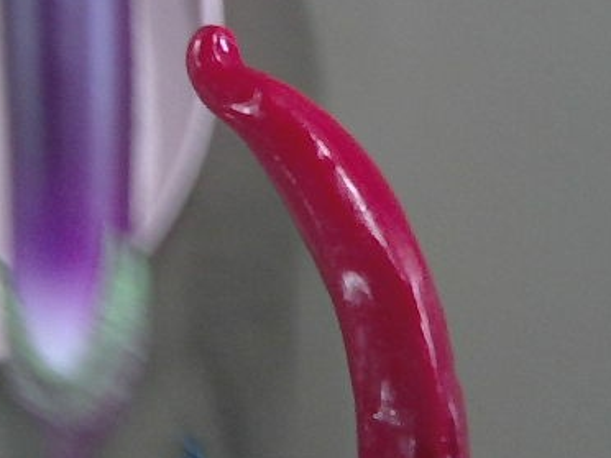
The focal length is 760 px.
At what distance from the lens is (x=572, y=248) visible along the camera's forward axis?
0.874 ft

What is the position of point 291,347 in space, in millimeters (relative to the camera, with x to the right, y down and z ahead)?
(-5, 42, 278)

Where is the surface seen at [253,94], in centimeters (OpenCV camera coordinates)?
(-1.0, -2.5, 14.3)

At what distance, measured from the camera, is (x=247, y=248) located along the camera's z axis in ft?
0.918

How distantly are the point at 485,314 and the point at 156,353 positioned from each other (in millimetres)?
119

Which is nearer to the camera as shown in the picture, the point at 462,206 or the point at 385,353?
the point at 385,353

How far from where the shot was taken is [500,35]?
0.268 m

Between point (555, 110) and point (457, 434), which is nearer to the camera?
point (457, 434)

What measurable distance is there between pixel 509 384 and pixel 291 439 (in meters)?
0.079

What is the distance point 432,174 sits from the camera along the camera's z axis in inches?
10.71

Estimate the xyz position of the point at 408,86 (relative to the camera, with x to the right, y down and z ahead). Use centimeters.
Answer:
(3.7, -5.1, 27.1)

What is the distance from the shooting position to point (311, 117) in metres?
0.141

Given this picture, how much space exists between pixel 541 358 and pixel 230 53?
0.560 feet

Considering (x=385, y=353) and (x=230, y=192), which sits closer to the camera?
(x=385, y=353)

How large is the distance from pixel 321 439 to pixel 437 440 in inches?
5.81

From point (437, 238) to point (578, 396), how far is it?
7.3cm

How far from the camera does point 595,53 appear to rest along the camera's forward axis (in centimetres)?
26.3

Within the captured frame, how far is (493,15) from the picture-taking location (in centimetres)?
26.8

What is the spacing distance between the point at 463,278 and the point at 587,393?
5.8 centimetres

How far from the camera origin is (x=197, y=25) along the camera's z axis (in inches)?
10.86

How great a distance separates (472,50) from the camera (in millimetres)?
269
